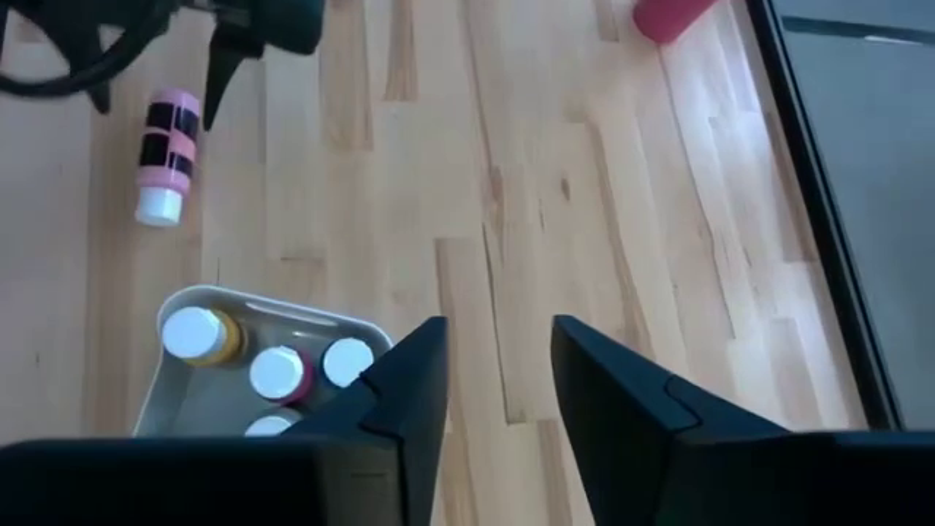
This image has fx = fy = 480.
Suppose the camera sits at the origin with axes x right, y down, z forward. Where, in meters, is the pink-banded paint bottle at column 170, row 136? [-0.212, -0.088, 0.339]
